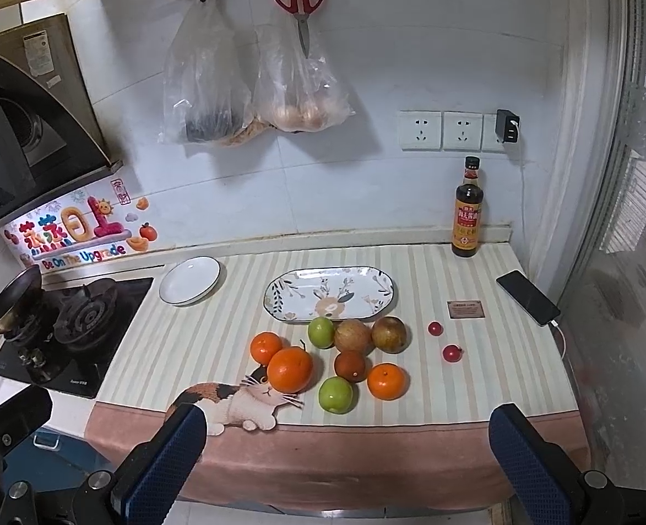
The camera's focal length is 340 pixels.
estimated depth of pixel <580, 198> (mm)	544
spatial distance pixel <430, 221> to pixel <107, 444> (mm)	898
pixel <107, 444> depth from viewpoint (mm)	522
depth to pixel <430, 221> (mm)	812
